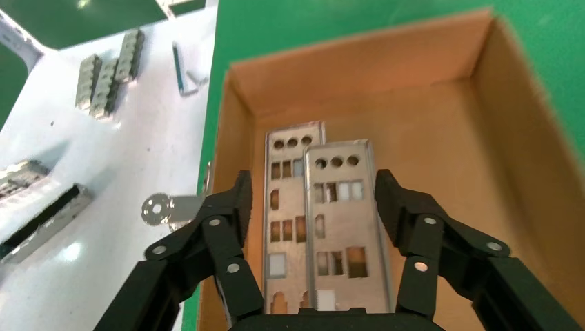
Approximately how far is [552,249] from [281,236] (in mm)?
149

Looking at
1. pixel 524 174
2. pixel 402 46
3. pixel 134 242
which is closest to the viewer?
pixel 524 174

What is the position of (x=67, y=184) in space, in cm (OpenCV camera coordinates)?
(-33.7, 2.3, 44.5)

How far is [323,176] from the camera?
8.13 inches

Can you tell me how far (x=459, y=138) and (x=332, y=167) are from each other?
3.51 inches

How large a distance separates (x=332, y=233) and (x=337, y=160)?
0.054 m

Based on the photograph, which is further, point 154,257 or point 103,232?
point 103,232

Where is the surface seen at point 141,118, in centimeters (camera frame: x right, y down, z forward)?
(-23.5, -7.8, 46.4)

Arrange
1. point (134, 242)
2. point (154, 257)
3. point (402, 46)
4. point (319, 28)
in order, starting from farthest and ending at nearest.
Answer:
1. point (134, 242)
2. point (319, 28)
3. point (402, 46)
4. point (154, 257)

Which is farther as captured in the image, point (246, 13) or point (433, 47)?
point (246, 13)

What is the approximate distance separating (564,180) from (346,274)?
0.386ft

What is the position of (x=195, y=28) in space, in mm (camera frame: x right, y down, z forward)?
(-175, -252, 534)

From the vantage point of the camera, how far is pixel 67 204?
40.4 cm

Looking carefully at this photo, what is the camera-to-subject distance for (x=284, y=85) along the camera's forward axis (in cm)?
23.2

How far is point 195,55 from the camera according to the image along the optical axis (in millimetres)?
497

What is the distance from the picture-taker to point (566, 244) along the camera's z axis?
0.144 meters

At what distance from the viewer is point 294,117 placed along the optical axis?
24.9 cm

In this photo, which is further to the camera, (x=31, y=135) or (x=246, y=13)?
(x=31, y=135)

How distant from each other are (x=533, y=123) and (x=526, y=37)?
0.123 m

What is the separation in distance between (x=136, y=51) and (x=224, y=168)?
0.457m

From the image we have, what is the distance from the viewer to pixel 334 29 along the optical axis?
288 mm

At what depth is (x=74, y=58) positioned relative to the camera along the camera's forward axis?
23.25 inches

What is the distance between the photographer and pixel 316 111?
0.807 feet
